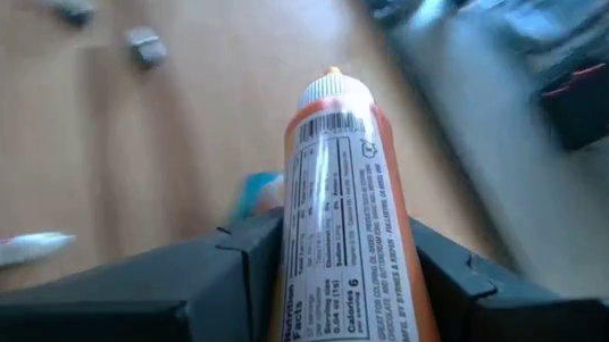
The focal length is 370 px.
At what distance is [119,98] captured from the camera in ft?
1.09

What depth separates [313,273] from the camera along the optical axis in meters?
0.07

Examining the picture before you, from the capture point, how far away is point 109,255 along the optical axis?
10.77 inches

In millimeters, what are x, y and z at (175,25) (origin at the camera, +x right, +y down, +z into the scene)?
(-143, -161, 400)

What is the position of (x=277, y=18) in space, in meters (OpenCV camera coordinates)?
(-0.036, -0.202, 0.482)

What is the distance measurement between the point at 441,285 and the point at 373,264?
1.3 cm

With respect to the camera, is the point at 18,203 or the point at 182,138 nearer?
the point at 18,203

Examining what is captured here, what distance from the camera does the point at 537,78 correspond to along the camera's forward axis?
2.85 m

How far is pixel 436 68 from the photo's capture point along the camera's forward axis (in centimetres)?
230.1

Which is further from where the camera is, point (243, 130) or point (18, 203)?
point (243, 130)

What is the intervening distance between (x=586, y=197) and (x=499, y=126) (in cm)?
73.7

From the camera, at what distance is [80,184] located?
0.938ft

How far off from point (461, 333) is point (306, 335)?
27mm

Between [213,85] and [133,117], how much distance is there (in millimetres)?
90

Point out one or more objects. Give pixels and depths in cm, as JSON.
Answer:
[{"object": "orange bottle", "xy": [339, 227], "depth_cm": 7.8}]

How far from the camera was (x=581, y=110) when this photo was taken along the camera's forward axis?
2.43m

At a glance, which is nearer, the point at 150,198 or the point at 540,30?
the point at 150,198

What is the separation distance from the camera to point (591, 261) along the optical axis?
2055 millimetres
